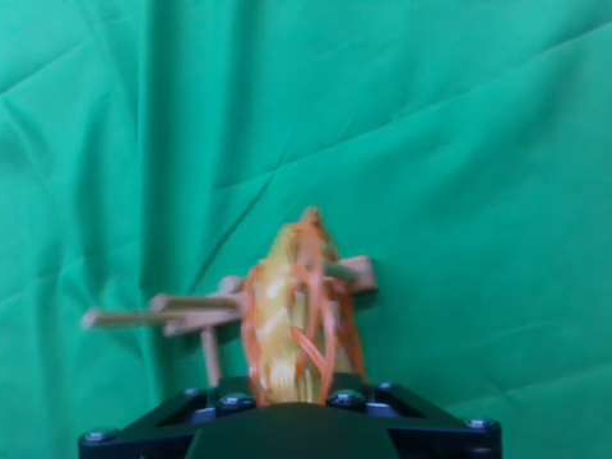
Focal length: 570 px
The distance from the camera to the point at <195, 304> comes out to 40 cm.
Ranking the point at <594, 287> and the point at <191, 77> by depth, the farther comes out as the point at <191, 77>.
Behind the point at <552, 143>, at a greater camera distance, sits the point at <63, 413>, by 10 cm.
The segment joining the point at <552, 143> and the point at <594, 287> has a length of 9 cm.
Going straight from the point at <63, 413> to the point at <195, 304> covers 16 cm.
